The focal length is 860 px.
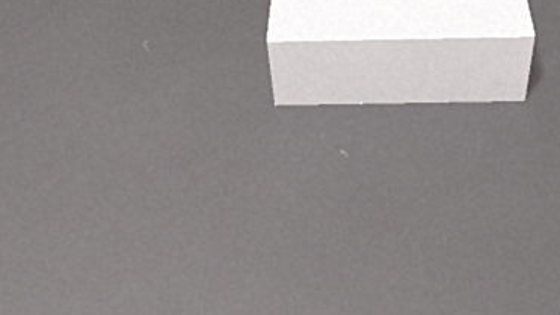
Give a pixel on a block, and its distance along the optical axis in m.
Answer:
[399,27], 0.154 m

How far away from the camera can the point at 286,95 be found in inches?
6.44

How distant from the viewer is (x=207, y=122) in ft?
0.537

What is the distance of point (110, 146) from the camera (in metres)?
0.161

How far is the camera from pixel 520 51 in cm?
15.2

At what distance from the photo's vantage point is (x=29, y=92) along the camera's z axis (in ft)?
0.571

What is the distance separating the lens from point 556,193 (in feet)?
0.472
